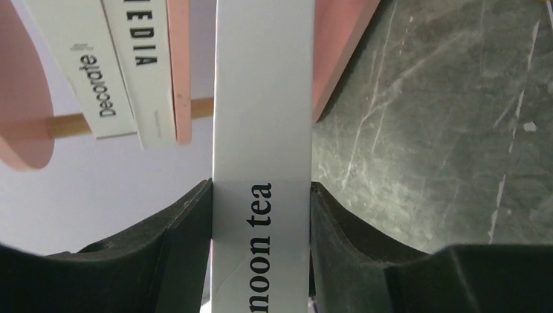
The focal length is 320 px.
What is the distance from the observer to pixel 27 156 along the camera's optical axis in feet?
1.07

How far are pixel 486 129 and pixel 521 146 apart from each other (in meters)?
0.03

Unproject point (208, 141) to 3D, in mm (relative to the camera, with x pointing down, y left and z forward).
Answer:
(-33, 148, 700)

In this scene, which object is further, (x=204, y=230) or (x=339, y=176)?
(x=339, y=176)

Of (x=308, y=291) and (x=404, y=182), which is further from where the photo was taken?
(x=404, y=182)

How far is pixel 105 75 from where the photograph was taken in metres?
0.27

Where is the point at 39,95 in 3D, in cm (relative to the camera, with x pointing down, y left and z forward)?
(-7.5, 29.1, 38.8)

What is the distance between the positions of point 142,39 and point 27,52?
0.754 feet

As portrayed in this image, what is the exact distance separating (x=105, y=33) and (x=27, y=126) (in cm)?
18.8

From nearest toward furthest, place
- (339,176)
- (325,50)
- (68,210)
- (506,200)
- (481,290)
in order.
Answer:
(481,290) < (506,200) < (325,50) < (339,176) < (68,210)

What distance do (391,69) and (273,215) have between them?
0.740ft

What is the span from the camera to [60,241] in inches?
26.90

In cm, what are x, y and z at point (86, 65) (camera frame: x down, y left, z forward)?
(-7.2, 15.0, 25.0)

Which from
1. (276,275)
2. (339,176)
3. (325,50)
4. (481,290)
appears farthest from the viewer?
(339,176)

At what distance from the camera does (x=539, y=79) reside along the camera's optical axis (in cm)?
18.9

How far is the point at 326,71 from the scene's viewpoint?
36.1cm

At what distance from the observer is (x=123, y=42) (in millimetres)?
241

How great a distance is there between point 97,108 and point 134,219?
47.8 centimetres

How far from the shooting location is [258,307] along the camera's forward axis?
14.1 cm

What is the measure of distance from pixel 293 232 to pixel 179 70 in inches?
7.91

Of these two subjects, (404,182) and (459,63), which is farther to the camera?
(404,182)

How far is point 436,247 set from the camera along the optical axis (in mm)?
291

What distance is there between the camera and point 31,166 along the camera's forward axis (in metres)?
0.34
